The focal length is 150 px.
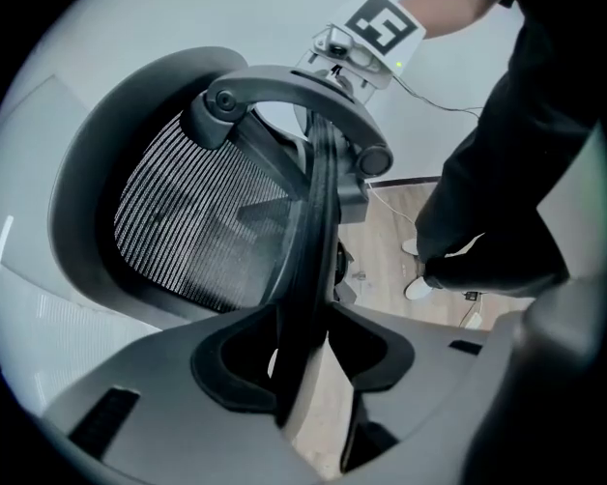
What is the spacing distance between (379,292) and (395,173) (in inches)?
38.64

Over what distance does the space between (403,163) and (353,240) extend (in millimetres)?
763

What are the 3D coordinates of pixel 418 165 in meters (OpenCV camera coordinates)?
(0.952, -0.633, 0.937)

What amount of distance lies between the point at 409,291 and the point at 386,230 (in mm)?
488

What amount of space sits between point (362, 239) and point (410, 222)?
419 mm

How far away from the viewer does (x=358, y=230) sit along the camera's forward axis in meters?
1.144

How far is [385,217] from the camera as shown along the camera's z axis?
3.616 ft

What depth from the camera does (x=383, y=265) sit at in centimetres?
98.0

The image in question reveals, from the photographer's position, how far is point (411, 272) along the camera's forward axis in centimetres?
89.2

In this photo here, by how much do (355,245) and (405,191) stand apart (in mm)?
702

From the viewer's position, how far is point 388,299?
88.4 centimetres

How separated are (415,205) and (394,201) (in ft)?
0.587

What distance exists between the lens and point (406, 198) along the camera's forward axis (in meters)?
1.090

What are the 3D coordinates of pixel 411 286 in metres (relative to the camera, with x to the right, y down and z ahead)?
(0.742, 0.307, 0.853)

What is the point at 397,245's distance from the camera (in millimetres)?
991

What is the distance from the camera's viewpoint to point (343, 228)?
1195 millimetres

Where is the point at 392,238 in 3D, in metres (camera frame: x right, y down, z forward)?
(0.691, -0.031, 1.025)

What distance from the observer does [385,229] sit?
42.08 inches
